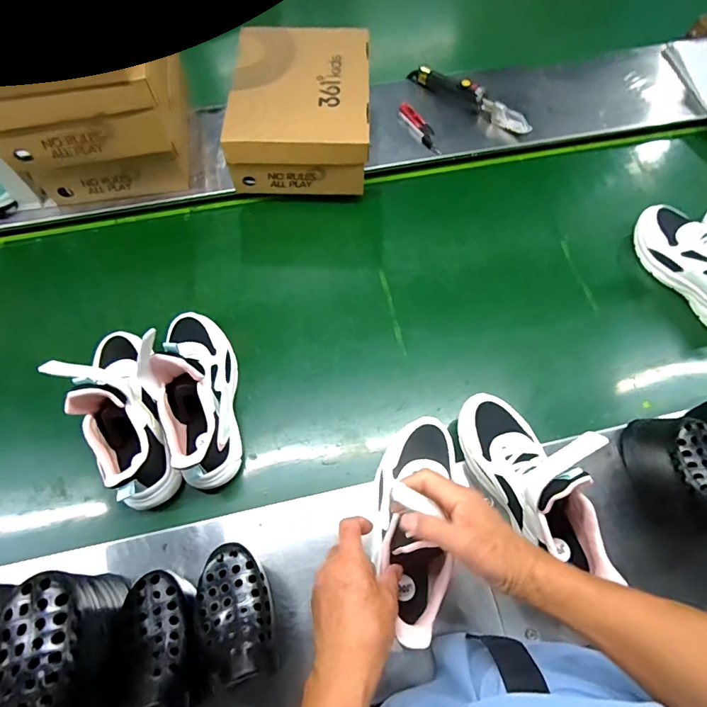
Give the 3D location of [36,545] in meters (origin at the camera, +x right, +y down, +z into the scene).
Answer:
(-0.448, 0.272, 0.603)

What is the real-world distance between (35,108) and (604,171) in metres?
0.964

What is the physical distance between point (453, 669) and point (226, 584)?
23.7cm

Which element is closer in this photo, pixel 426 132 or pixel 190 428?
pixel 190 428

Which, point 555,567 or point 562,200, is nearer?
point 555,567

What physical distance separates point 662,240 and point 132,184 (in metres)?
0.930

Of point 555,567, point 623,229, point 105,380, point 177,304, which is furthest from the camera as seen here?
point 623,229

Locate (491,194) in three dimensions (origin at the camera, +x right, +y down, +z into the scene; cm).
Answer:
(26.6, -30.7, 82.5)

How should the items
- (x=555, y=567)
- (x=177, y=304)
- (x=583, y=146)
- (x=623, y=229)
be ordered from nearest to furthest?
1. (x=555, y=567)
2. (x=177, y=304)
3. (x=623, y=229)
4. (x=583, y=146)

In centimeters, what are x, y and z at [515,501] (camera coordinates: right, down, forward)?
(19.1, 17.4, 50.3)

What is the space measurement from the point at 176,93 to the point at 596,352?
866 mm

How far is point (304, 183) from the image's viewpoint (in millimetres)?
764

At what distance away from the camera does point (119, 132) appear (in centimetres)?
61.2

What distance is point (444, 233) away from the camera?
79.8cm

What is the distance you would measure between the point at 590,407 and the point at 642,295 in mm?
245

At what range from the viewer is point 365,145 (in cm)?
69.1

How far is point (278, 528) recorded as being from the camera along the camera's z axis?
559mm

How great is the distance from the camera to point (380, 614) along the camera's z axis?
372mm

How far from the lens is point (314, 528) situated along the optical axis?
56.2 cm

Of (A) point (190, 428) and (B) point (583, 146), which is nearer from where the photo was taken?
(A) point (190, 428)

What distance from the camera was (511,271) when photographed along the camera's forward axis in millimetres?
767

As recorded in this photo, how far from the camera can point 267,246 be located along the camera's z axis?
0.785 meters

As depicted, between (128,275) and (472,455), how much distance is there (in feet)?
2.106
